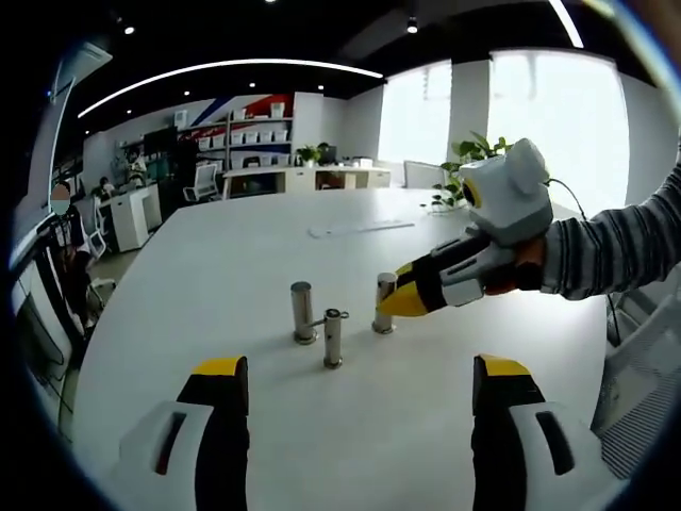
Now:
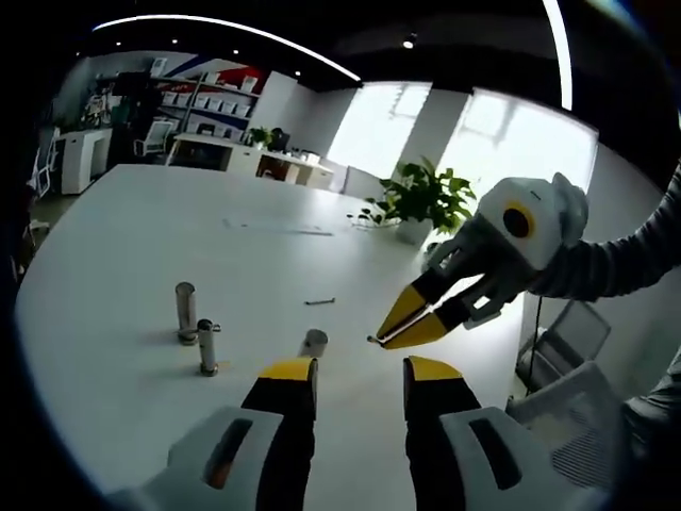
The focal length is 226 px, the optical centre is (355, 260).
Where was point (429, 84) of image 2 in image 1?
[448, 61]
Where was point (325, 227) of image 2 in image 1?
[404, 219]
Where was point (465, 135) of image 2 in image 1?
[501, 101]
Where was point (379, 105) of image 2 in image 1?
[410, 95]
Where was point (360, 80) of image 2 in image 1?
[382, 76]
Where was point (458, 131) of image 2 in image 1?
[493, 98]
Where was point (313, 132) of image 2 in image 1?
[357, 138]
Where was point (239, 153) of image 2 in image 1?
[293, 175]
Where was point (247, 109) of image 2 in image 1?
[285, 133]
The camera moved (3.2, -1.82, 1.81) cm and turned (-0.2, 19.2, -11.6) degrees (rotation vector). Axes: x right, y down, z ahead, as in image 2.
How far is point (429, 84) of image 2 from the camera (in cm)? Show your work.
Match in image 1: (448, 61)
Lens distortion: too large to triangulate
Depth ≈ 260.5 cm
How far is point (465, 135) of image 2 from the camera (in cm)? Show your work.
Match in image 1: (501, 101)
Lens distortion: too large to triangulate
Depth ≈ 229.6 cm
